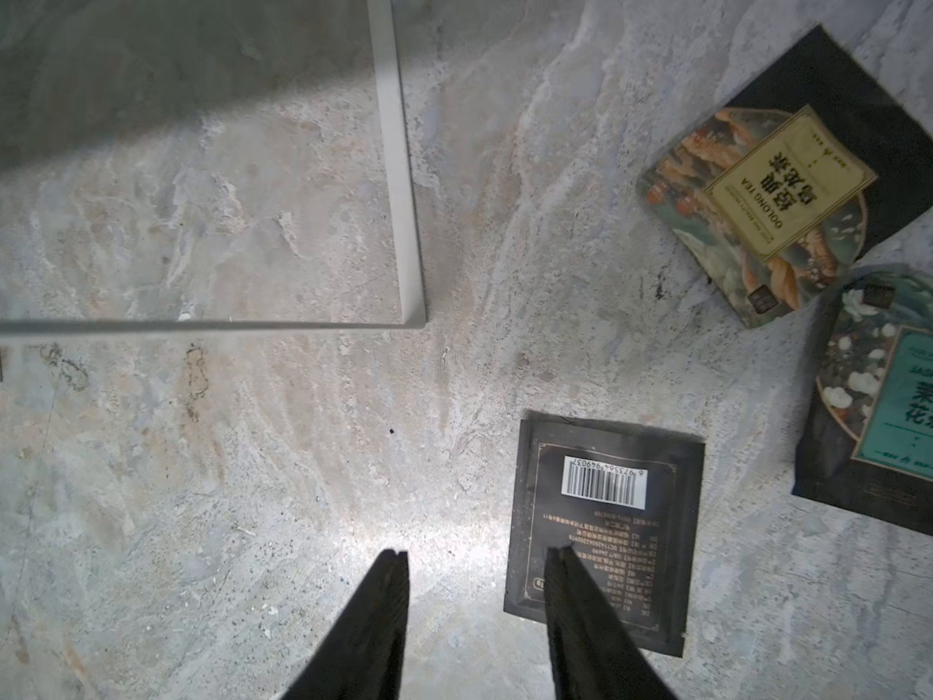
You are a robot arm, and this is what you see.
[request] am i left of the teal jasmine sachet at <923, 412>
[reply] Yep
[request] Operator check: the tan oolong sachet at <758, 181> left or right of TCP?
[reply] Right
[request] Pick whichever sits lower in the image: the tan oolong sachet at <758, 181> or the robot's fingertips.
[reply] The robot's fingertips
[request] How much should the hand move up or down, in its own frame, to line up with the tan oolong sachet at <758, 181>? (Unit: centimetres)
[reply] 7.2 cm up
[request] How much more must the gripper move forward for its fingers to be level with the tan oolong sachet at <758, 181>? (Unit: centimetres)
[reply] 10.7 cm
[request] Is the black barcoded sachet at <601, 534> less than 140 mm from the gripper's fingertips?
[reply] Yep
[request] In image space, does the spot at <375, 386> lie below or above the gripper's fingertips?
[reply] Above
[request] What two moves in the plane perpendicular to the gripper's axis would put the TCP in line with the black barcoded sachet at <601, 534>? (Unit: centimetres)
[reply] 5.9 cm right, then 6.4 cm down
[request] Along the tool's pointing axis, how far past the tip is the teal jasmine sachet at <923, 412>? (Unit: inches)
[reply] 2.4 in
